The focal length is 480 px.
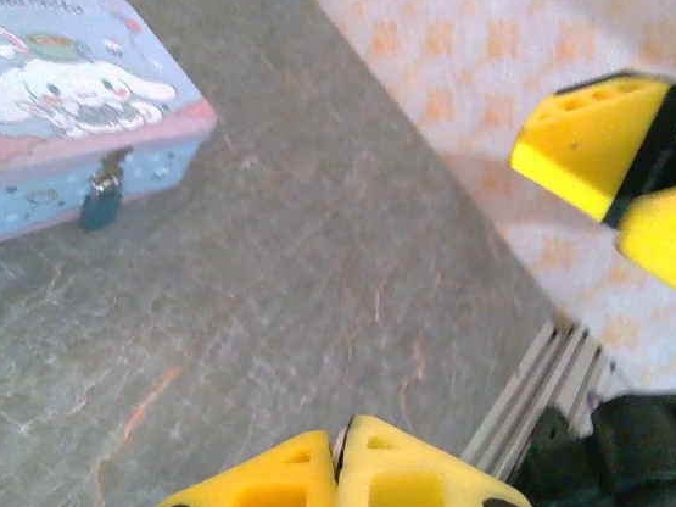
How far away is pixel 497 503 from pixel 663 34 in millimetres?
684

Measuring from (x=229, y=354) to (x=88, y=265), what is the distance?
0.362ft

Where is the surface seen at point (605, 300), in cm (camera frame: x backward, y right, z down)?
(-67.8, 38.1, 6.7)

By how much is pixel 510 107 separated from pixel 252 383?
0.55m

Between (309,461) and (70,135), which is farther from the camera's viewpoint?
(70,135)

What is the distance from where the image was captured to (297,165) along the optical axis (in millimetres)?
504

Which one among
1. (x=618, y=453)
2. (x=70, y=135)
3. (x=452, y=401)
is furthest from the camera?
(x=452, y=401)

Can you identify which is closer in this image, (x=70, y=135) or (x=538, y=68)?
(x=70, y=135)

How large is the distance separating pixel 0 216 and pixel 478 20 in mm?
647

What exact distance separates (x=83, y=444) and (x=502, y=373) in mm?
414

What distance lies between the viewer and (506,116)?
0.69 meters

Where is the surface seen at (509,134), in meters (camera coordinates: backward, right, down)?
(-0.698, 0.248, -0.171)

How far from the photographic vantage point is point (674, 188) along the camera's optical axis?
20.1 cm

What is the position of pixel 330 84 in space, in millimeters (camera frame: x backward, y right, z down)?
(-645, -10, -225)

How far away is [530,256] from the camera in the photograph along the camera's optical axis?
28.52 inches

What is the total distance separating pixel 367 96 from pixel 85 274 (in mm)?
498

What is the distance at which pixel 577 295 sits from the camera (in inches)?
27.49

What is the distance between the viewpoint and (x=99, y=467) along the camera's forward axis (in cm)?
25.1

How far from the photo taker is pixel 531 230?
2.341 feet

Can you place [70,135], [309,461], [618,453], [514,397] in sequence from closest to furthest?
[309,461], [70,135], [618,453], [514,397]

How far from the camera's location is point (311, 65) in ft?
2.11

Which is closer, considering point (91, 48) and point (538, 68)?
point (91, 48)

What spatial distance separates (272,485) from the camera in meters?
0.07
